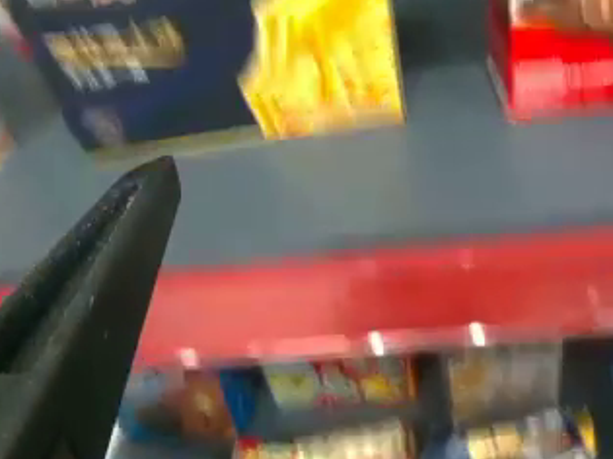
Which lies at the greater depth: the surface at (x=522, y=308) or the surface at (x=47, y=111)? The surface at (x=47, y=111)
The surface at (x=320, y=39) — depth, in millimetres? Roughly 282 millimeters
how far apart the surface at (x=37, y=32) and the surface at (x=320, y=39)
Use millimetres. Roughly 119 millimeters
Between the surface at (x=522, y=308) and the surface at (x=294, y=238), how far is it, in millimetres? Roughly 96 millimeters
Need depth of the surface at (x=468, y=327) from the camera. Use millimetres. Roughly 259 millimeters
